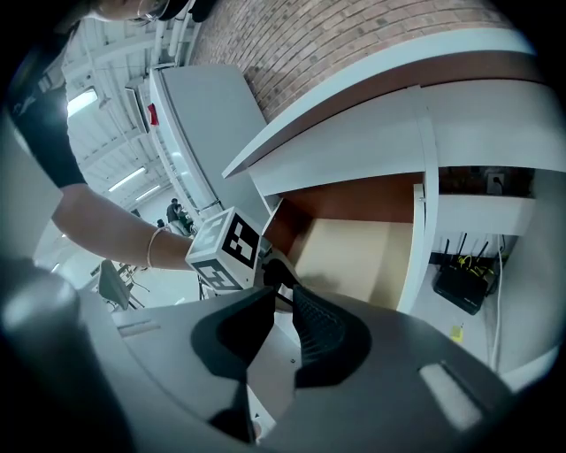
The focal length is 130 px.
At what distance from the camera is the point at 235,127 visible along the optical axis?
0.617m

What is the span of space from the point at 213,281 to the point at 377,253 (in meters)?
0.262

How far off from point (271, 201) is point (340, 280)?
23.9cm

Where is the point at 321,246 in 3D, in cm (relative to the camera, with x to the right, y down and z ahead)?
(9.2, 5.5, 30.2)

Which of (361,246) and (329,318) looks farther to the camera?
(361,246)

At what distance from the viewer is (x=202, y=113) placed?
1.630 feet

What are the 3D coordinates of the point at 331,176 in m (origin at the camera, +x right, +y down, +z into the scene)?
(0.066, -0.062, 0.167)

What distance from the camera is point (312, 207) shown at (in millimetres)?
319

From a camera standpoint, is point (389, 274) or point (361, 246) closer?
point (389, 274)

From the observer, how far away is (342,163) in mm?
144

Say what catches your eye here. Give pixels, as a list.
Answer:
- black router [459,284]

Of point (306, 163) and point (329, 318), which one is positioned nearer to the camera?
point (329, 318)

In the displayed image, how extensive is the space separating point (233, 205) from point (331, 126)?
0.607 m

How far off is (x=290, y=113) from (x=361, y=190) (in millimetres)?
162

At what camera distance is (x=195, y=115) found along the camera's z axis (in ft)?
1.557

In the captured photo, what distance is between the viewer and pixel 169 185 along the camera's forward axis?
4.491m

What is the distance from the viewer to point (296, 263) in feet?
1.079

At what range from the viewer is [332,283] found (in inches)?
9.22
